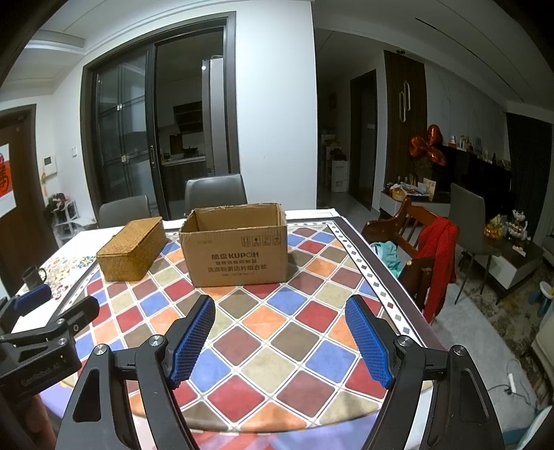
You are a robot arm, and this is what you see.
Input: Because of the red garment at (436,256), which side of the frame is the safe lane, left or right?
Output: left
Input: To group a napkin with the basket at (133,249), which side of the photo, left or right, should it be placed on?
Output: left
